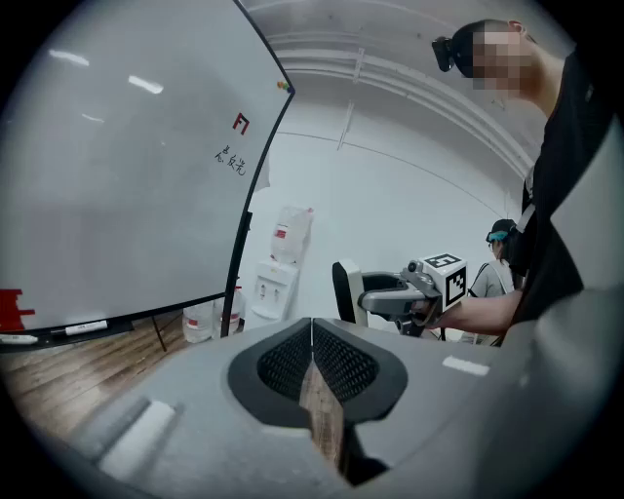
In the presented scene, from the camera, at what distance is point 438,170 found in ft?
3.880

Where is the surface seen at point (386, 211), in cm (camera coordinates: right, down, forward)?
(68.0, -33.6, 124.6)

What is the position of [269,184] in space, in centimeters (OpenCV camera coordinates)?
(-19.8, -29.2, 63.8)

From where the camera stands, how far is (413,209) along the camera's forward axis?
1220 mm

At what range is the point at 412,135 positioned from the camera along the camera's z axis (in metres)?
1.198

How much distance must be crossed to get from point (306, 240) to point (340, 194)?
1.716 ft

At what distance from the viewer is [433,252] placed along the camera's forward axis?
120.0cm

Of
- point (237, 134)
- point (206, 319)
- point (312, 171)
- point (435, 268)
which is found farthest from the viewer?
point (312, 171)

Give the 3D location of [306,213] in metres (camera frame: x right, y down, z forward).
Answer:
(-0.049, -0.283, 1.215)

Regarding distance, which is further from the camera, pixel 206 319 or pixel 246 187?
pixel 206 319

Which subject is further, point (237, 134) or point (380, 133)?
point (380, 133)

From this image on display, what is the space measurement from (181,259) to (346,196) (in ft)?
4.161

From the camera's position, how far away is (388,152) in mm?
1236

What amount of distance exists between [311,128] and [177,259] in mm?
1686

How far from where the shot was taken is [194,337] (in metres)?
0.739

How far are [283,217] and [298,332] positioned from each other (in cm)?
115.3

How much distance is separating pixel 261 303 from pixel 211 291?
756 millimetres

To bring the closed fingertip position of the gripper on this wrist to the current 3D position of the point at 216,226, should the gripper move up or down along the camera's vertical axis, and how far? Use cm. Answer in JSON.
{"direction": "up", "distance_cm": 12.0}

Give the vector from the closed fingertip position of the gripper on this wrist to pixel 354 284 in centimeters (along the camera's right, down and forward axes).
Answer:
(4.9, -0.3, 8.3)

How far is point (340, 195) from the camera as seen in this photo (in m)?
1.286

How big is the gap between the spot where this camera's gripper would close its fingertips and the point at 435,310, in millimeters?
194

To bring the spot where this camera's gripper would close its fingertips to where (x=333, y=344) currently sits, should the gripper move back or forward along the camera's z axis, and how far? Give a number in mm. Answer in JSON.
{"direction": "back", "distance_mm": 28}

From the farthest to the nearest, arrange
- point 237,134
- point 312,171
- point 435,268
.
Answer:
point 312,171 → point 237,134 → point 435,268

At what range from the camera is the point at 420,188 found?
1.211 meters

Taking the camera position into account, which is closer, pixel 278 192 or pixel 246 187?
pixel 246 187

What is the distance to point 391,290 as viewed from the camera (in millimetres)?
195

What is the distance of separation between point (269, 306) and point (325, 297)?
1.602ft
